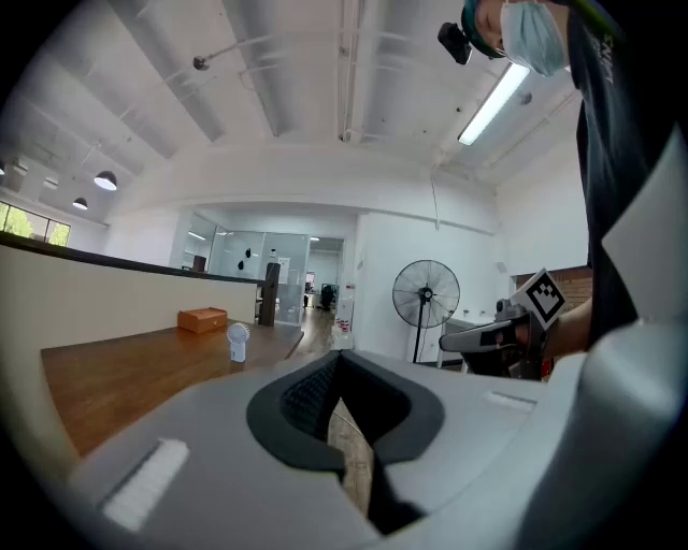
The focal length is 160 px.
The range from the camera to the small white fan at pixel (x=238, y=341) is 19in.
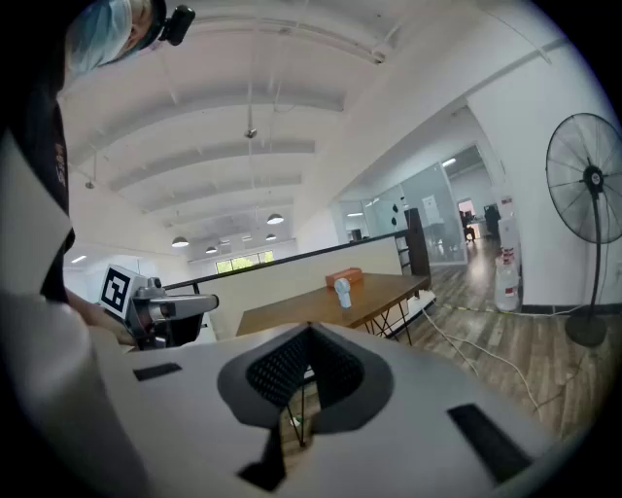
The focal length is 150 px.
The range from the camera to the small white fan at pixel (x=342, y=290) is 26in.
